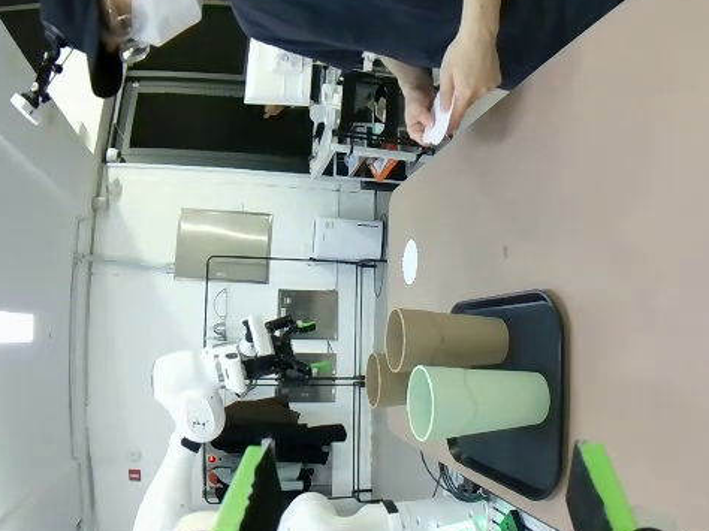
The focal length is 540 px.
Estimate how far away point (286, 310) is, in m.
4.551
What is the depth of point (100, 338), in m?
4.129
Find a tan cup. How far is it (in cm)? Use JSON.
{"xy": [419, 337], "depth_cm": 68.1}
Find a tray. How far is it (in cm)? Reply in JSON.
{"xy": [522, 459], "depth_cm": 68.5}
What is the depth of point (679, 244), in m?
0.438
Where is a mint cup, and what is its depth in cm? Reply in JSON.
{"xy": [453, 401], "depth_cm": 58.2}
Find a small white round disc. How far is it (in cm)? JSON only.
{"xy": [410, 258], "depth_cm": 116.1}
